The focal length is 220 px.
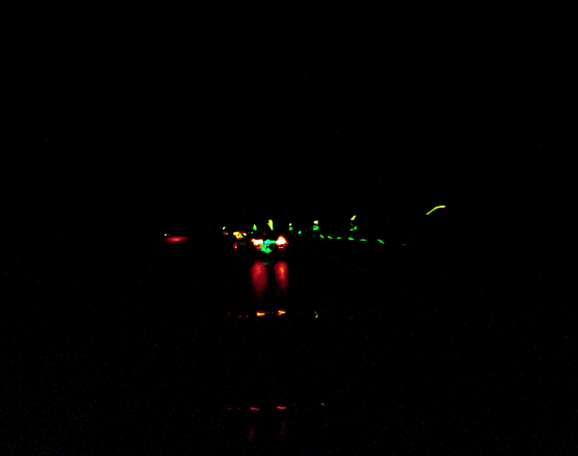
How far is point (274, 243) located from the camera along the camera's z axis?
11117 mm

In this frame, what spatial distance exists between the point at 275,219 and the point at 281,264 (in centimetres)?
2904

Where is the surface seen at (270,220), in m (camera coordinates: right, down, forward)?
(-4.17, -1.18, 39.34)

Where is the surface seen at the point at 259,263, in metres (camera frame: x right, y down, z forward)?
(-1.66, 1.78, 10.78)

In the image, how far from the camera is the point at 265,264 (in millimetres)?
10660

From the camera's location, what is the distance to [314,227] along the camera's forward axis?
2471 centimetres

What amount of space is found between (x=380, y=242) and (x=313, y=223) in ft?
40.9

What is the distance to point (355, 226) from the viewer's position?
55.5 feet

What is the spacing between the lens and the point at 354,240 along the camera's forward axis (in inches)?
639

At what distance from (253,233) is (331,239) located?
2887cm

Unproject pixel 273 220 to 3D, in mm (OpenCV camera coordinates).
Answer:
(-3653, -1031, 39362)

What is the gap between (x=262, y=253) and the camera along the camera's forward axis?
10.9 metres

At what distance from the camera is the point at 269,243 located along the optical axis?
36.3 feet

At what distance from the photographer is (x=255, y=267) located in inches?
376

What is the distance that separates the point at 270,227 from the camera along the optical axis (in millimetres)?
39291
